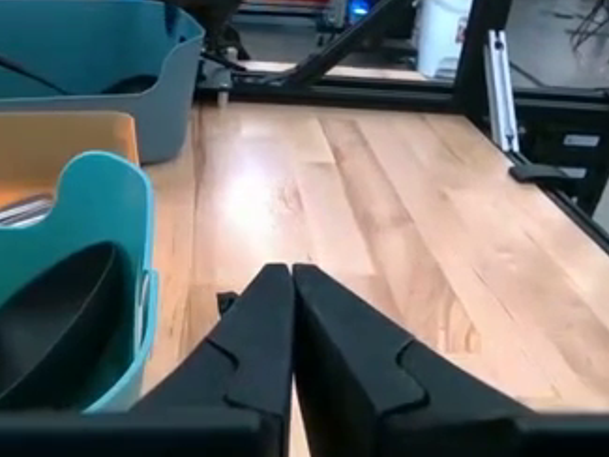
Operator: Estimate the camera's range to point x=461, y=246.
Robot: 51.1 centimeters
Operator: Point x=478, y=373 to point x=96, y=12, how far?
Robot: 49.8 centimeters
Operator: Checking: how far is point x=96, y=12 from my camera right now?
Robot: 60.1 centimeters
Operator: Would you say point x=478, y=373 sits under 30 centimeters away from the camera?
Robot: no
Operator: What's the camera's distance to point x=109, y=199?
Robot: 29.4 centimeters
